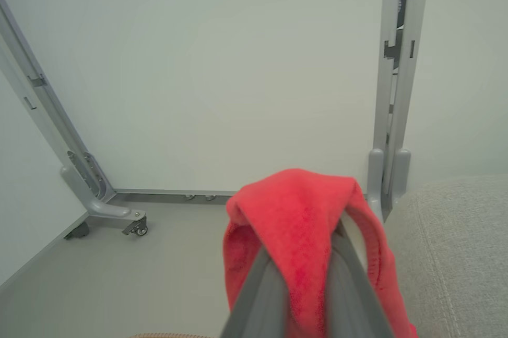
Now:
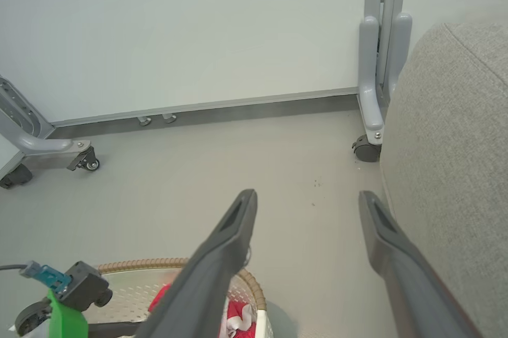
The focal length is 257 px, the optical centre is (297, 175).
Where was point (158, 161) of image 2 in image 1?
[195, 236]
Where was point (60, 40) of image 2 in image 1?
[142, 136]
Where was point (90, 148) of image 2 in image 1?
[144, 217]
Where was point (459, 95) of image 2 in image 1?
[412, 261]
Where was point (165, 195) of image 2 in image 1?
[196, 268]
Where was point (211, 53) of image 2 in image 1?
[253, 159]
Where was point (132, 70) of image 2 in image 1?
[190, 162]
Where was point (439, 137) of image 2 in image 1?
[400, 286]
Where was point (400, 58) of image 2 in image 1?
[402, 179]
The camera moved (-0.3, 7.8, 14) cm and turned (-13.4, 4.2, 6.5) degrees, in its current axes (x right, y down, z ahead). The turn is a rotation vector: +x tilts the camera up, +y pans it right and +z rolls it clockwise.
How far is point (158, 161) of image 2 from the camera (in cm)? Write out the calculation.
Same point in image 1: (195, 236)
Lens distortion: small
Without the rotation = (195, 236) rotated by (13.4, -4.2, -6.5) degrees = (181, 188)
Parallax in y = 188 - 161 = 27 px
Pixels from centre = 188 - 175 = 13 px
Depth = (focal length * move down - pixels from centre * move ahead) / parallax = (257 * 7.8 - 13 * 14) / 27 = (2004.6 - 182) / 27 = 1822.6 / 27 = 67.5 cm
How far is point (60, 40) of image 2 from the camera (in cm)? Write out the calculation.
Same point in image 1: (142, 136)
Lens distortion: too large to triangulate
Depth by eye: about 57.7 cm
